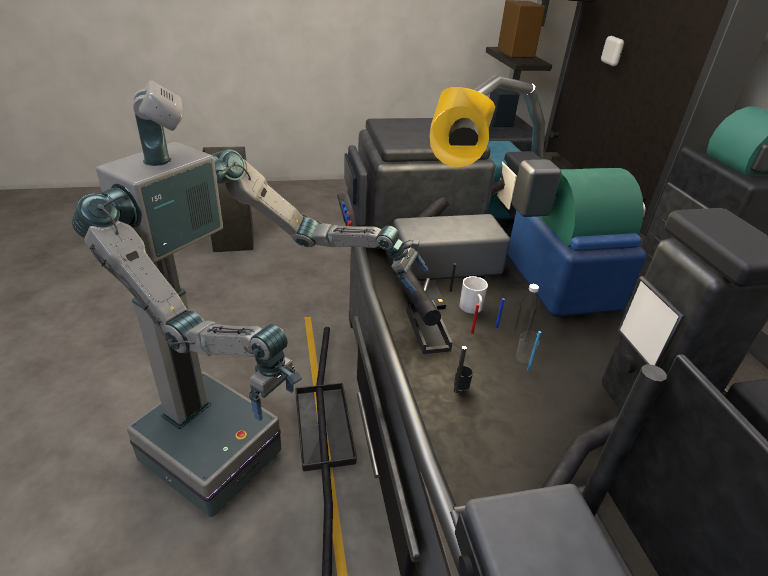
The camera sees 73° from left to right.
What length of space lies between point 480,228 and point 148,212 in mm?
1365

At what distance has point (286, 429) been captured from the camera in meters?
2.65

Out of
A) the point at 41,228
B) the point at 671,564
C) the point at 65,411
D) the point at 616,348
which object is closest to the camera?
the point at 671,564

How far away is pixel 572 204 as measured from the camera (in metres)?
1.96

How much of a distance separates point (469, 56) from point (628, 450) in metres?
4.34

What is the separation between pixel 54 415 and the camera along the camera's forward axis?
2643mm

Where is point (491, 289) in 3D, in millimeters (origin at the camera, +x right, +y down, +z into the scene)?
(470, 7, 2279)

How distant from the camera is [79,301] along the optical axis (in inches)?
133.65

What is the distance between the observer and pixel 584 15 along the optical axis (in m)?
4.14

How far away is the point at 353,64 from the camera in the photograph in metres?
4.58

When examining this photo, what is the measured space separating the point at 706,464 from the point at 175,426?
204.5 cm

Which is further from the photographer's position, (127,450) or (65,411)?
(65,411)

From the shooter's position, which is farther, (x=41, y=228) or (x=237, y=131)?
(x=237, y=131)

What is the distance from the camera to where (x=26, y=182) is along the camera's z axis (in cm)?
460.7

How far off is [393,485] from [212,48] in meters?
3.88

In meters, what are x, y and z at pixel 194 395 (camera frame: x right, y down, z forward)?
(-0.841, 0.477, 2.313)

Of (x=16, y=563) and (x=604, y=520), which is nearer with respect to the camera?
(x=604, y=520)

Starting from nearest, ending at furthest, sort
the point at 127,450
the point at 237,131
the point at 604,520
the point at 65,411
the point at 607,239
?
1. the point at 604,520
2. the point at 607,239
3. the point at 127,450
4. the point at 65,411
5. the point at 237,131

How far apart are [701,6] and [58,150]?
4914 millimetres

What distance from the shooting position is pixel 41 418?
262.3cm

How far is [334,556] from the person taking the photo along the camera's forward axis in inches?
84.36

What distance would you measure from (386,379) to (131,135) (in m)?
3.64

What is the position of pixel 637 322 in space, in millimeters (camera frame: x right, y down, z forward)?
(757, 103, 1556)
